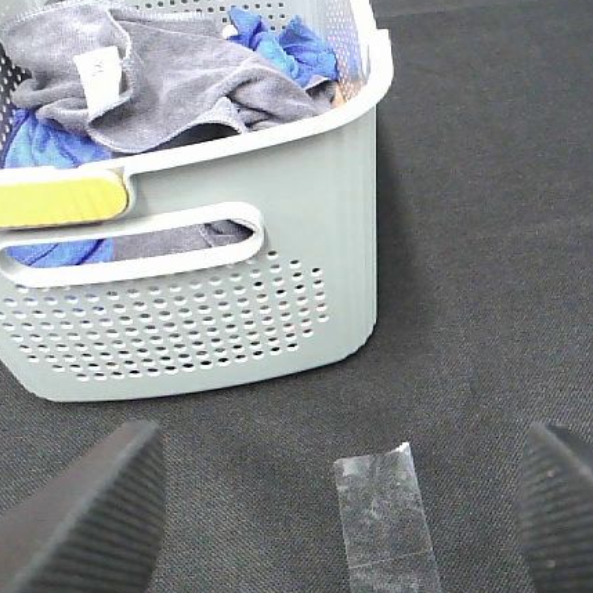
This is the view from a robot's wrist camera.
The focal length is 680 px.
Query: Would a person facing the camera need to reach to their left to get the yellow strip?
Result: No
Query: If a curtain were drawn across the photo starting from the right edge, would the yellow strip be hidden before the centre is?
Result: No
